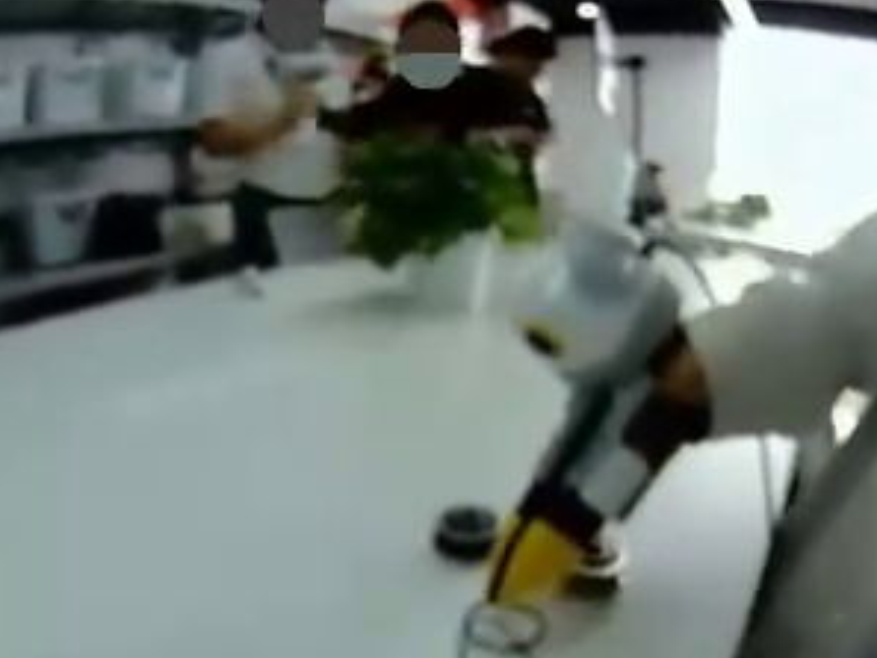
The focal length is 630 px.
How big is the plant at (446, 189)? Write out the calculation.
Real size ≈ 29.1 cm
Opposite edges: (346, 209), (520, 175)
Size in pixels = √((520 - 346)² + (209 - 175)²) = 177 px
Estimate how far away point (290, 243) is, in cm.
156.9
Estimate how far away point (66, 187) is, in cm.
234.7
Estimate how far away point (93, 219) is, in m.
2.177
